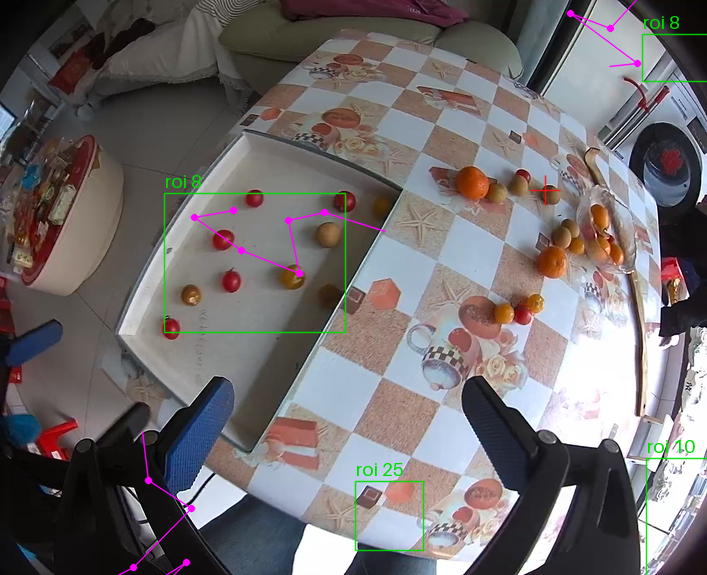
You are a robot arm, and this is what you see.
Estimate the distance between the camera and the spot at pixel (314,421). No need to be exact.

243mm

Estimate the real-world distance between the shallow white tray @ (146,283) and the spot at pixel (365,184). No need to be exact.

269mm

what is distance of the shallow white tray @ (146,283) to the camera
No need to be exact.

248mm

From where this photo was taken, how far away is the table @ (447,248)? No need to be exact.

267mm

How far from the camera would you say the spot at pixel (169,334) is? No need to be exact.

239mm

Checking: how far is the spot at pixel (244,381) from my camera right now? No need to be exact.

245mm

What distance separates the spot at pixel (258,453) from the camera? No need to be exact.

235mm

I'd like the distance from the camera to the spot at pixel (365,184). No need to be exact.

266mm

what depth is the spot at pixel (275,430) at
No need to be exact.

242mm

